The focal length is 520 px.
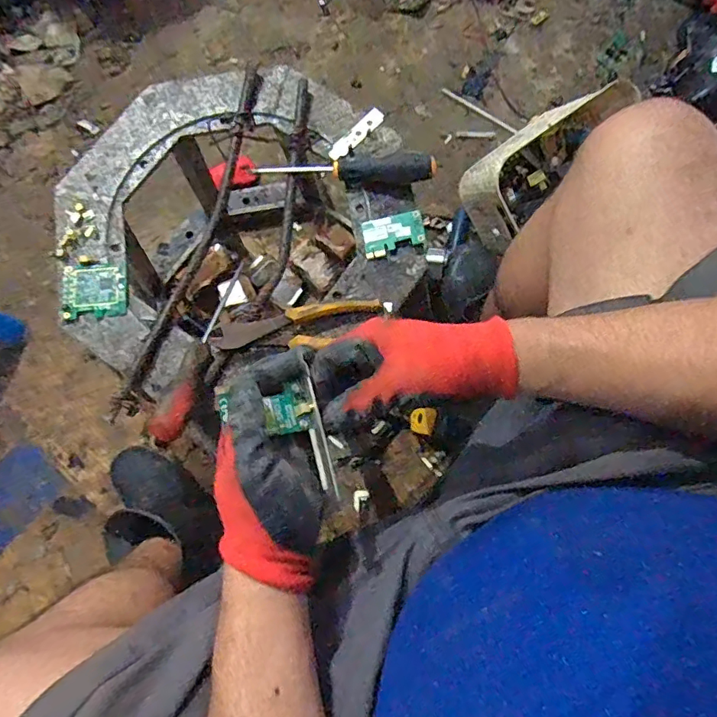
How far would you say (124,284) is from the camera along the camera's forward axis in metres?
0.553

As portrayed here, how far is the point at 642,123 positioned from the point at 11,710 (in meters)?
0.598

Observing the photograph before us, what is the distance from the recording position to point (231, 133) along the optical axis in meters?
0.588

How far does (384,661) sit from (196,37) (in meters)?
1.123

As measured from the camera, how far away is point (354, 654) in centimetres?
36.4

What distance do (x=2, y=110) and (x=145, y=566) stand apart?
39.38 inches

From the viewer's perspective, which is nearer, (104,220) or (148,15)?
(104,220)

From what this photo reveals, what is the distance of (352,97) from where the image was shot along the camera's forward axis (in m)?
0.998

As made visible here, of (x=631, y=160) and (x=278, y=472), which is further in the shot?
(x=631, y=160)

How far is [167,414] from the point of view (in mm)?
463

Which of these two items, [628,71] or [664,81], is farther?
[628,71]

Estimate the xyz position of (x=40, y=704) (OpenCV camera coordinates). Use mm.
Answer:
(-204, 222, 331)

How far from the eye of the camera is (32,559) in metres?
0.809

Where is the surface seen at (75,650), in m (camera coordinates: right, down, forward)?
(-0.211, 0.217, 0.384)

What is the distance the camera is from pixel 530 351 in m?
0.360

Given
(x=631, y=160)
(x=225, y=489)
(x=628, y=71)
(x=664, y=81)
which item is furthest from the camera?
(x=628, y=71)

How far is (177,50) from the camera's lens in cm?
102.1

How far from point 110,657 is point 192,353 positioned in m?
0.261

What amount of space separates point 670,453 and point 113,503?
80.2cm

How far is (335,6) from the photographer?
1.032m

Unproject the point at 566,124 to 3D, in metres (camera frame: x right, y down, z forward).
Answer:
(0.326, -0.368, 0.811)

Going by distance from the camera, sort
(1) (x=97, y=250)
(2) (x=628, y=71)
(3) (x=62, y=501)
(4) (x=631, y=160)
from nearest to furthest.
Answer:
(4) (x=631, y=160) → (1) (x=97, y=250) → (3) (x=62, y=501) → (2) (x=628, y=71)

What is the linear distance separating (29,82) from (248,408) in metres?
1.105
